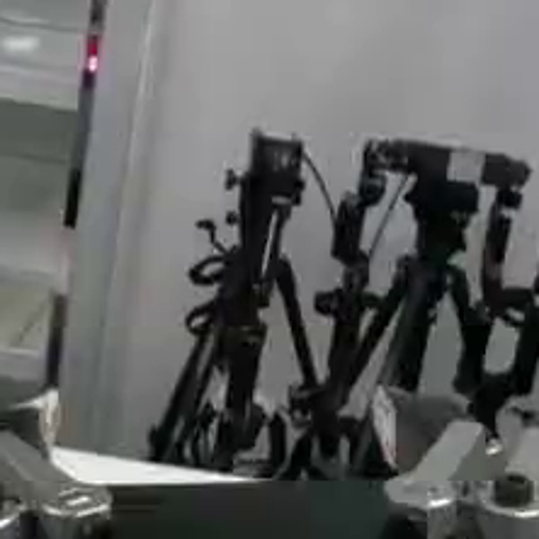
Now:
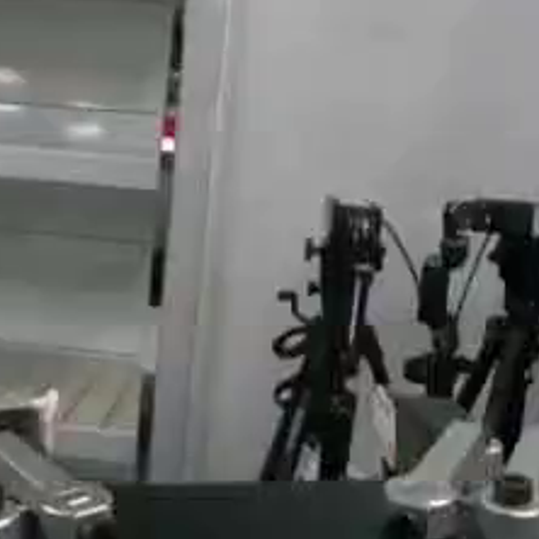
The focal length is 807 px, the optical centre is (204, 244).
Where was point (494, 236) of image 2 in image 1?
[410, 178]
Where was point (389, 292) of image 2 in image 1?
[305, 225]
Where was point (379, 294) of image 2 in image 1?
[295, 227]
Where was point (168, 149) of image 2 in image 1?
[92, 68]
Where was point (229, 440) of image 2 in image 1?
[141, 363]
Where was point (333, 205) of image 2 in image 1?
[257, 137]
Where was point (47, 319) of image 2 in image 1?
out of view
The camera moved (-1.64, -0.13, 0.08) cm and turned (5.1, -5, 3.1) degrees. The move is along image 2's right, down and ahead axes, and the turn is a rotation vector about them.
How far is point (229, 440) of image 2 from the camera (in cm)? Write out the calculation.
Same point in image 1: (141, 363)
Lens distortion: small
With the camera's turn undone = (141, 363) rotated by (-5.1, 5, -3.1) degrees = (220, 439)
Shift in x = 220 - 229 = -9 px, too small to triangulate
Depth ≈ 153.2 cm
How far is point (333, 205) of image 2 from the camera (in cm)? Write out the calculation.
Same point in image 1: (257, 137)
Lens distortion: small
With the camera's turn undone = (257, 137) rotated by (-5.1, 5, -3.1) degrees = (324, 204)
Shift in x = 324 - 333 = -9 px, too small to triangulate
Depth ≈ 112.3 cm
